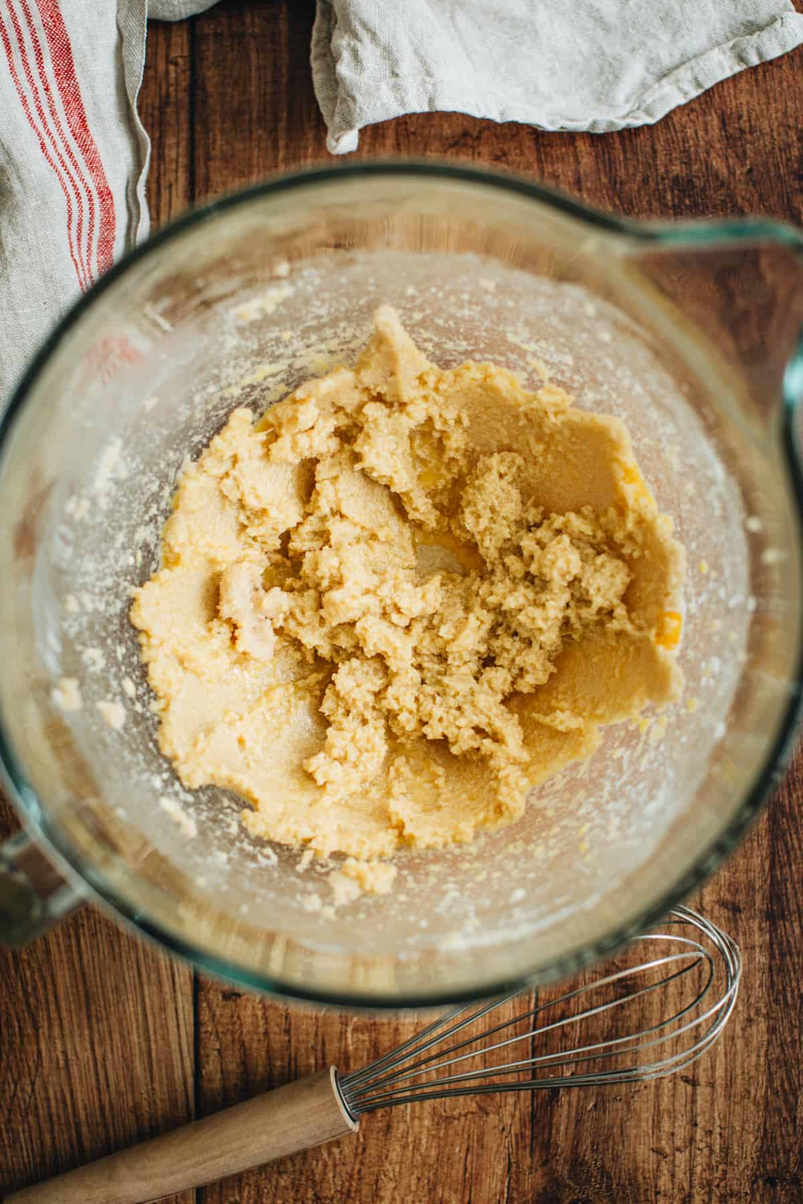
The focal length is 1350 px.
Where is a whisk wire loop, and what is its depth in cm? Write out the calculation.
Position in the image: (614, 1051)
Endpoints: (343, 1098), (737, 979)
Span in the image = √((737 − 343)² + (1098 − 979)²) = 412 px
Actual span ≈ 13.8 cm
Distance = focal length × actual span ÷ span in the image = 1350 × 13.8 ÷ 412 = 45.2 cm
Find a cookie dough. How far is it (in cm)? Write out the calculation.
Position in the image: (406, 606)
Endpoints: (160, 740), (637, 471)
Span in the image = √((637 − 160)² + (740 − 471)²) = 548 px
Actual span ≈ 17.1 cm
Distance = focal length × actual span ÷ span in the image = 1350 × 17.1 ÷ 548 = 42.1 cm
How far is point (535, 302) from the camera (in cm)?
39.6
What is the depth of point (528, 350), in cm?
41.2
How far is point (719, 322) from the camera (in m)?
0.361
